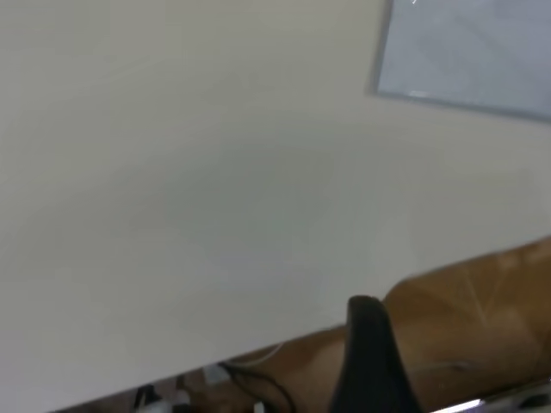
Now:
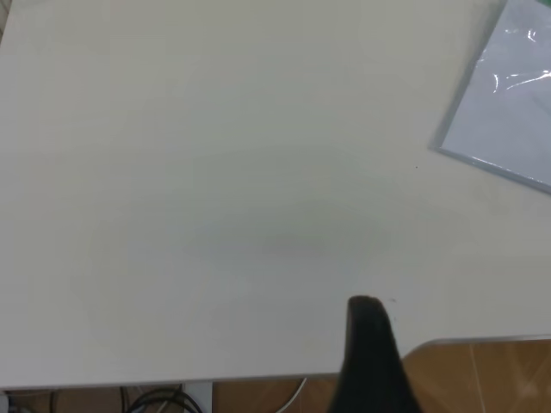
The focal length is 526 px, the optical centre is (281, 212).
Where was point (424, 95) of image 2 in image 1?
[351, 37]
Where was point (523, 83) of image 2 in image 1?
[444, 1]
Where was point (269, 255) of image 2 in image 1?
[240, 237]
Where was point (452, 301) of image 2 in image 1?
[416, 239]
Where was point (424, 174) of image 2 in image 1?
[368, 120]
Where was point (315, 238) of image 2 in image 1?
[279, 211]
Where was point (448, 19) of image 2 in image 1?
out of view
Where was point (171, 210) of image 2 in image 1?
[135, 217]
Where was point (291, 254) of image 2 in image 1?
[260, 231]
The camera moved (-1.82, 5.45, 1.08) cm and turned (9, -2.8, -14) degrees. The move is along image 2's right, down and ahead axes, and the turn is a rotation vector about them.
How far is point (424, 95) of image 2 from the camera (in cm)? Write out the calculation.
Match in image 1: (351, 37)
Lens distortion: small
With the camera's turn undone = (351, 37) rotated by (-9, 2.8, 14) degrees = (404, 147)
Disparity in y = 147 - 95 = 52 px
Pixels from centre = 147 - 212 = -65 px
Depth = (focal length * move down - pixels from centre * move ahead) / disparity = (526 * 5.45 - (-65) * 1.08) / 52 = (2866.7 - (-70.2)) / 52 = 2936.9 / 52 = 56.5 cm
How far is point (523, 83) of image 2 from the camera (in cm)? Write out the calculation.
Match in image 1: (444, 1)
Lens distortion: small
With the camera's turn undone = (444, 1) rotated by (-9, 2.8, 14) degrees = (500, 135)
Disparity in y = 135 - 83 = 52 px
Pixels from centre = 135 - 212 = -77 px
Depth = (focal length * move down - pixels from centre * move ahead) / disparity = (526 * 5.45 - (-77) * 1.08) / 52 = (2866.7 - (-83.16)) / 52 = 2949.86 / 52 = 56.7 cm
